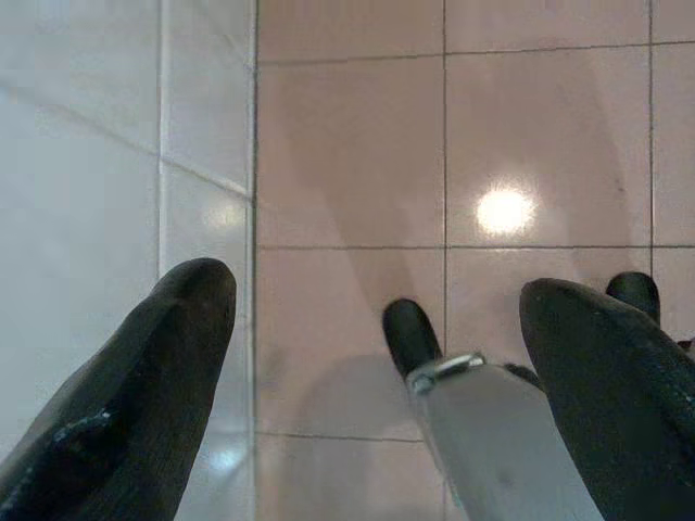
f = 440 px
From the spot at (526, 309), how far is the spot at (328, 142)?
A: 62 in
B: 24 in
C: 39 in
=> B: 24 in
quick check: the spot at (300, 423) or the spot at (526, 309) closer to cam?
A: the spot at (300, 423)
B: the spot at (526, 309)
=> B: the spot at (526, 309)
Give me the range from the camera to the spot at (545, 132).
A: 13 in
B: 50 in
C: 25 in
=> C: 25 in
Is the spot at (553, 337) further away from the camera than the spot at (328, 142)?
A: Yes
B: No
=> B: No
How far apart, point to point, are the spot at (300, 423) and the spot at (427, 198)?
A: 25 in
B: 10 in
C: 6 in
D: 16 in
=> D: 16 in
